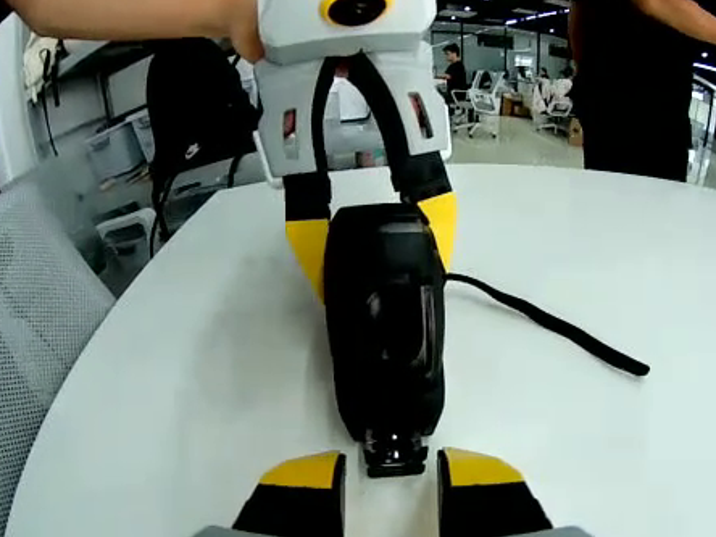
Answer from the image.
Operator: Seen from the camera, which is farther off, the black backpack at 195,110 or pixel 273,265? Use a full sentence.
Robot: Between the black backpack at 195,110 and pixel 273,265, the greater distance from the camera belongs to the black backpack at 195,110.
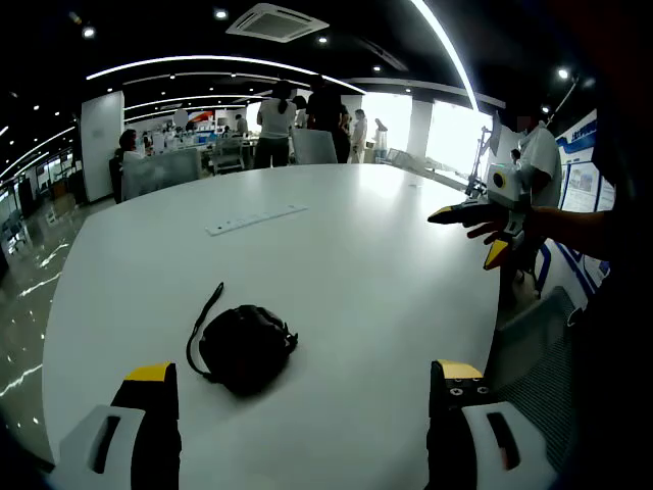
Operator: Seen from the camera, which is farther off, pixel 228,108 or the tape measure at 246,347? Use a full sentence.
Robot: Between pixel 228,108 and the tape measure at 246,347, the greater distance from the camera belongs to pixel 228,108.
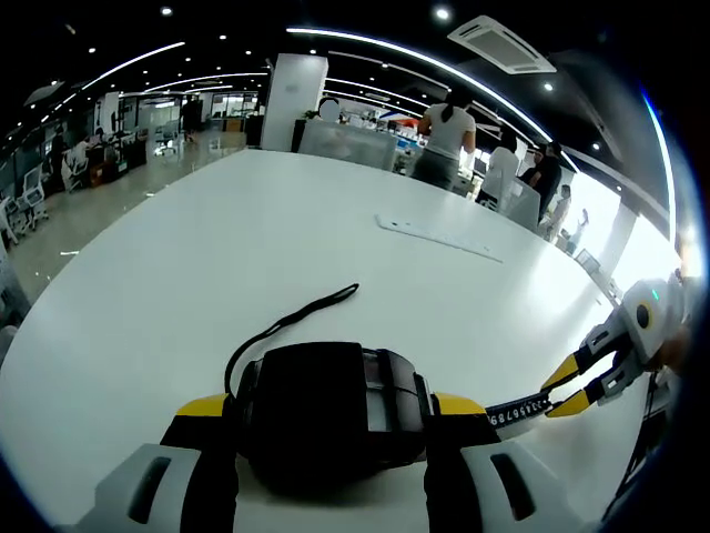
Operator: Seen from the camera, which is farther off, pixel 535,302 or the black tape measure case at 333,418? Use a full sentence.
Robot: Between pixel 535,302 and the black tape measure case at 333,418, the greater distance from the camera belongs to pixel 535,302.
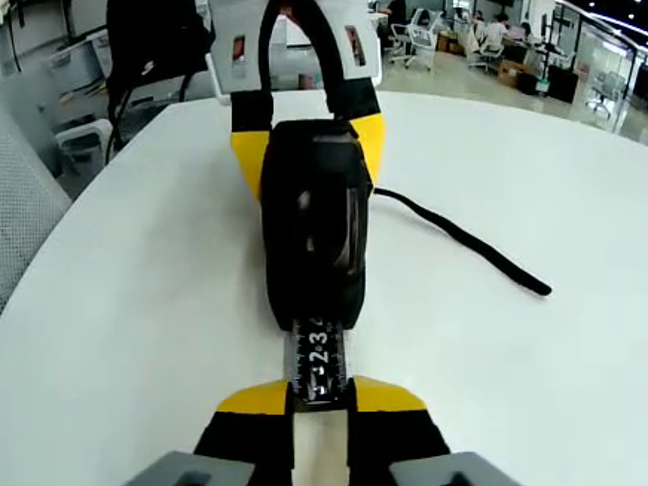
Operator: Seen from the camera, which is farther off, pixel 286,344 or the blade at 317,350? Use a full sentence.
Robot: Between pixel 286,344 and the blade at 317,350, the greater distance from the camera belongs to pixel 286,344.
